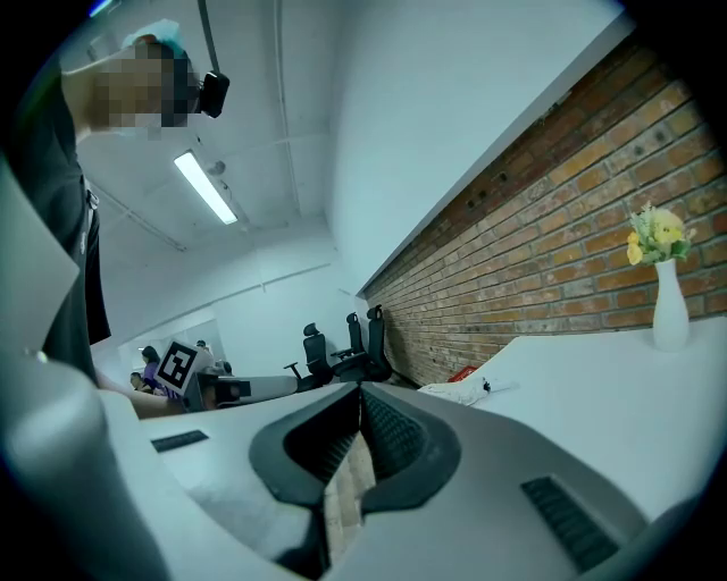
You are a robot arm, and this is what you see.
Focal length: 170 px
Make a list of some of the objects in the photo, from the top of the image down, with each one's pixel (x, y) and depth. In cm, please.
black office chair: [354, 327]; 248.3 cm
black office chair: [314, 344]; 234.9 cm
black office chair: [373, 364]; 193.8 cm

